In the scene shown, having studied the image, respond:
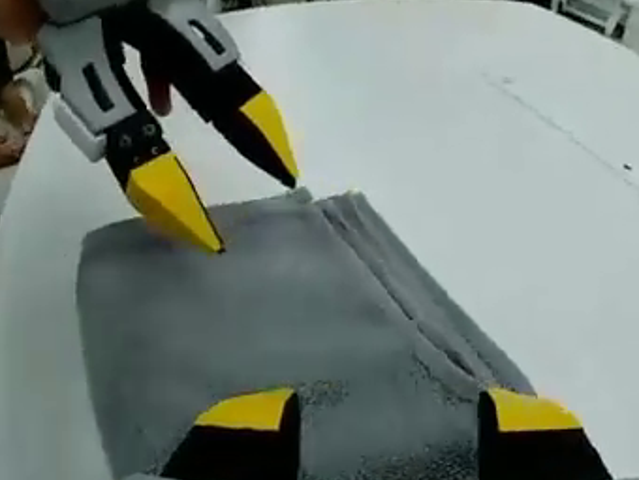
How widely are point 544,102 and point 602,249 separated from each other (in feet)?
0.829

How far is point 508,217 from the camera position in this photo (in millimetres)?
271

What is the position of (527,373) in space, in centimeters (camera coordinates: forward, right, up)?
(18.6, 11.0, -7.5)

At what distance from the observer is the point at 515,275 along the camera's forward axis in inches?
9.18

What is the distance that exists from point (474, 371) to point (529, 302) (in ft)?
0.236

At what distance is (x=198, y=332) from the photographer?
20.4 cm

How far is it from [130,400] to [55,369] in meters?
0.067

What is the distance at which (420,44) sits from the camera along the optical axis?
1.777 feet

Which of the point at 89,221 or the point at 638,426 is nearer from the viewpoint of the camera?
the point at 638,426

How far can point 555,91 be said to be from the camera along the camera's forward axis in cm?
43.7

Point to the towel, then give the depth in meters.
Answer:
(280, 343), 0.199 meters

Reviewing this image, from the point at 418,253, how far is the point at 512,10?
0.906 m

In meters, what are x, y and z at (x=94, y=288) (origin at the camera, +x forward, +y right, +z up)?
(0.227, -0.146, -0.033)

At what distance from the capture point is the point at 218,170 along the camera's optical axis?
321 mm

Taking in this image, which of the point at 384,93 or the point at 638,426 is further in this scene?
the point at 384,93

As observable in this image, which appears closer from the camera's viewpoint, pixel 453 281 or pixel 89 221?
pixel 453 281

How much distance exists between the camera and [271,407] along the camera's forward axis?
100mm

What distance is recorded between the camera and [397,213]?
0.908 feet
